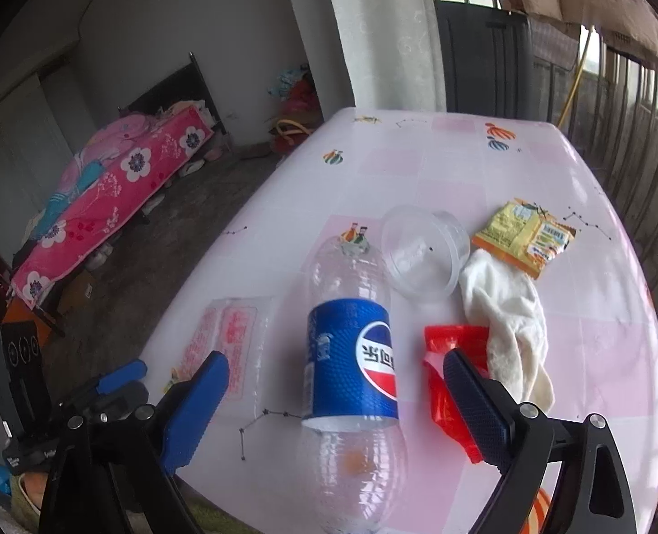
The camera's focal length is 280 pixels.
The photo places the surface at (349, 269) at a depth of 0.196m.
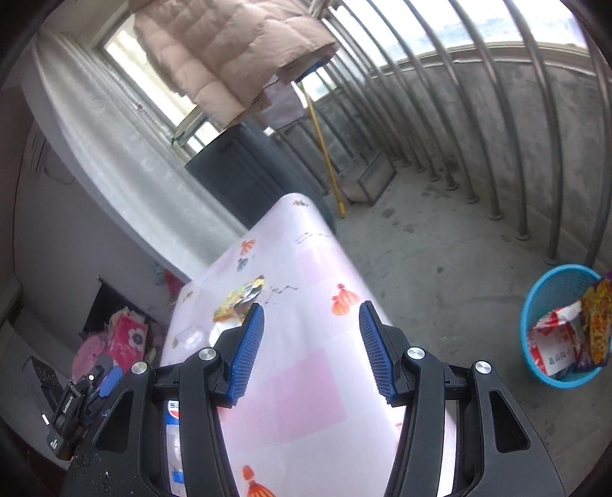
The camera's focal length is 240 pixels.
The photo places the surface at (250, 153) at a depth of 0.947m.
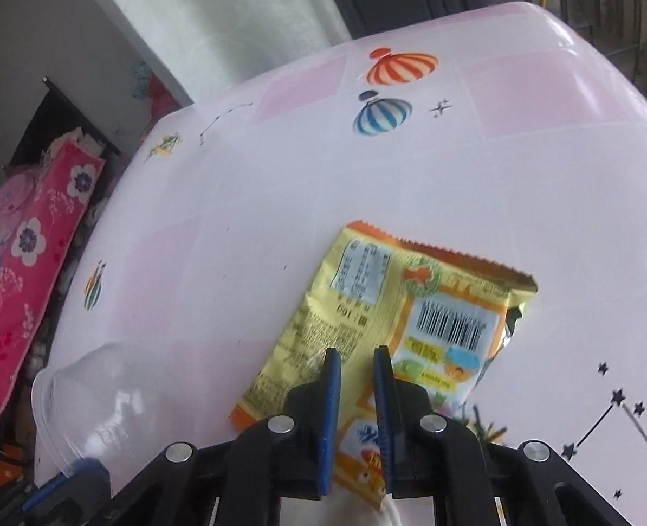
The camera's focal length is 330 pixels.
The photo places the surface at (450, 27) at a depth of 0.275m.
